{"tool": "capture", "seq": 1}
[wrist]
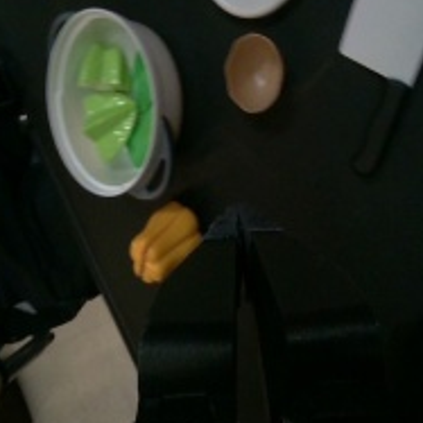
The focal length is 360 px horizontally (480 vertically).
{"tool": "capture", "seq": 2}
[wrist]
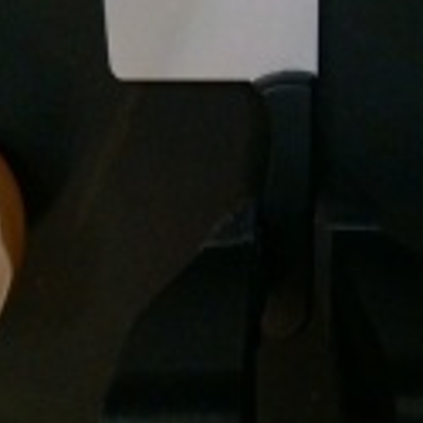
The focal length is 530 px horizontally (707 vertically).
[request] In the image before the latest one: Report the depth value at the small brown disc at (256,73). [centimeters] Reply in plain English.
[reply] The small brown disc at (256,73) lies at roughly 27.5 cm from the camera.
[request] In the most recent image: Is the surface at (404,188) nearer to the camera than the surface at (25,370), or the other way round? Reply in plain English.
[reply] Between the surface at (25,370) and the surface at (404,188), the one closer to the camera is the surface at (404,188).
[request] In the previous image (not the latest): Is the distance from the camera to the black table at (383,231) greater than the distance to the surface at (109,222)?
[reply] No
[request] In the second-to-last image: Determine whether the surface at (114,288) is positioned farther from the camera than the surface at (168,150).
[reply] Yes
